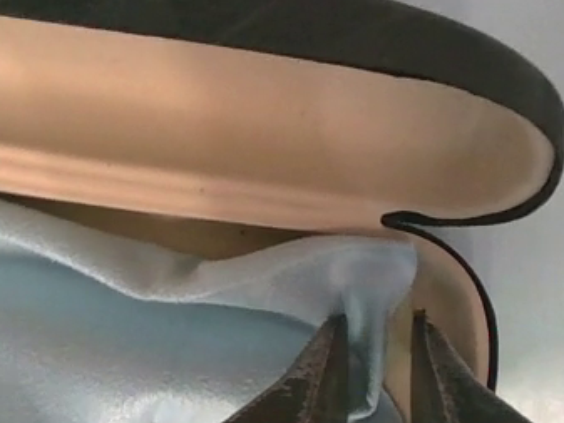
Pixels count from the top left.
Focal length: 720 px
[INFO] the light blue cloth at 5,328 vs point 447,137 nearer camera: Point 447,137.
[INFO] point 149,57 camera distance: 14.0 cm.
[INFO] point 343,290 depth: 14.2 cm.
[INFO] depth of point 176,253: 15.4 cm.
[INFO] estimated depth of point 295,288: 14.4 cm.
